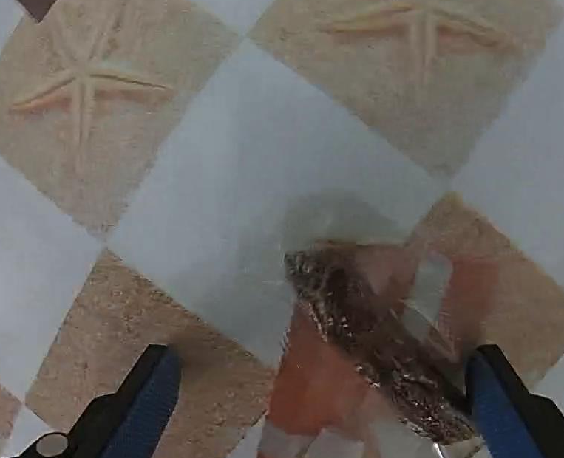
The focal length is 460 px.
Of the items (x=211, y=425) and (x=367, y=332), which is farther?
(x=211, y=425)

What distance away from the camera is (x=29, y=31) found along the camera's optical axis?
11.0cm

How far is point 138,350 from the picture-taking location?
4.83 inches

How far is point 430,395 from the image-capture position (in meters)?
0.107

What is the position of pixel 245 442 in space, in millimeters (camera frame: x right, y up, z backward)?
(-12, -64, -126)

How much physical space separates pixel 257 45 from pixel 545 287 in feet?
0.340

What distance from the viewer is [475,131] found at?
109mm

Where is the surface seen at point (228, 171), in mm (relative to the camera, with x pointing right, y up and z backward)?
(-14, 14, -114)

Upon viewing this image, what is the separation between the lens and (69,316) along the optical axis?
0.123 m

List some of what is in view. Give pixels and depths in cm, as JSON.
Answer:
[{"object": "checkered counter", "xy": [259, 144], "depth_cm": 11.2}, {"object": "dark brown snack bar", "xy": [378, 343], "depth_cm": 10.5}]

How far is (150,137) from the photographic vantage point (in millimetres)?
113

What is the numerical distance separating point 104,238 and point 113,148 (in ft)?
0.081

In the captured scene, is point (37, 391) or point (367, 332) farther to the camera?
point (37, 391)

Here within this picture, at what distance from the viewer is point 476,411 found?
0.101m

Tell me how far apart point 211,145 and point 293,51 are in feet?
0.103

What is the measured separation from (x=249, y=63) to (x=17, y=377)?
122 millimetres

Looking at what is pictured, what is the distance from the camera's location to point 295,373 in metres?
0.121
